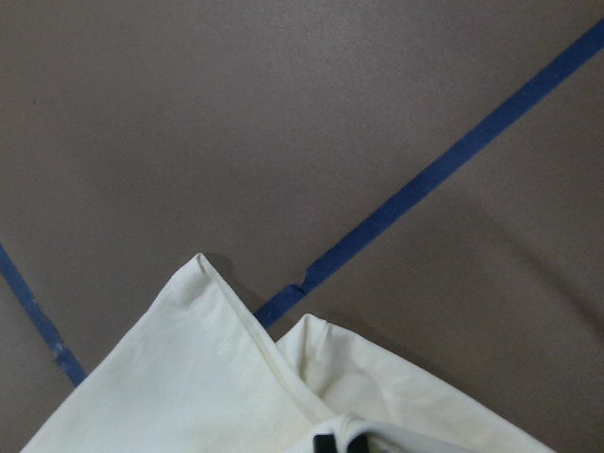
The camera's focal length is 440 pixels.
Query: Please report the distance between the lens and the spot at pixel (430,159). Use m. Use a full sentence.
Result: Along the camera's viewing axis, the spot at pixel (430,159) is 0.205 m out.
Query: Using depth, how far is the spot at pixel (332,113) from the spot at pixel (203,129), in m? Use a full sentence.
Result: The vector from the spot at pixel (332,113) to the spot at pixel (203,129) has a length of 0.070 m.
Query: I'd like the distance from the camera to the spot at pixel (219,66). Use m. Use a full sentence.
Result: The camera sees the spot at pixel (219,66) at a depth of 0.235 m.
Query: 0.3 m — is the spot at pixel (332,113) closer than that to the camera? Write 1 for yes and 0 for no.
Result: 1
